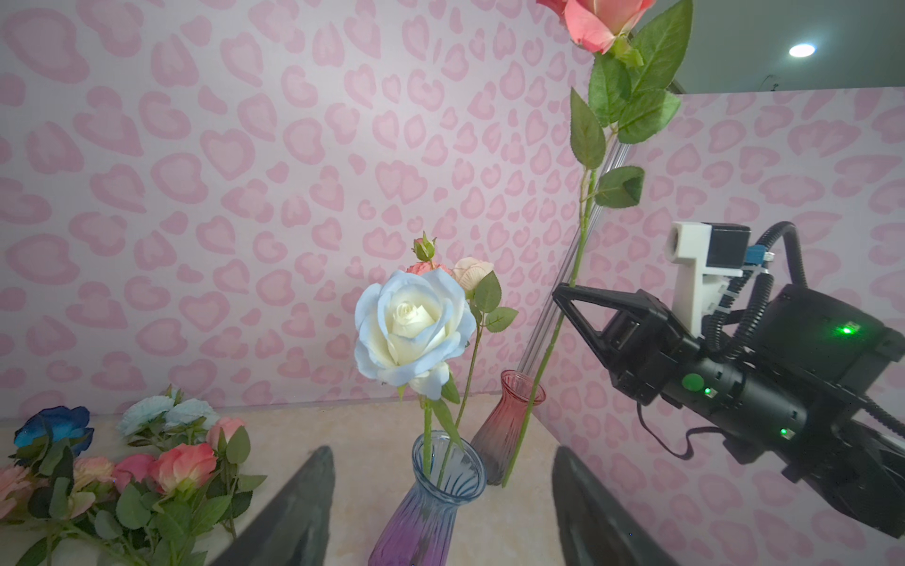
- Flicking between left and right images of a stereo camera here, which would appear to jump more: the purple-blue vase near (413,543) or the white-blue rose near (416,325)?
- The white-blue rose.
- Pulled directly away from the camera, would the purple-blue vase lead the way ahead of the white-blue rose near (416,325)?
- Yes.
